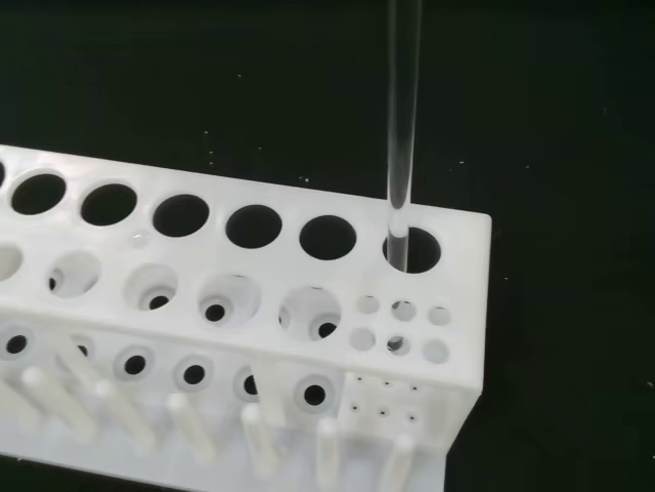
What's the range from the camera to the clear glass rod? 15.7 centimeters.
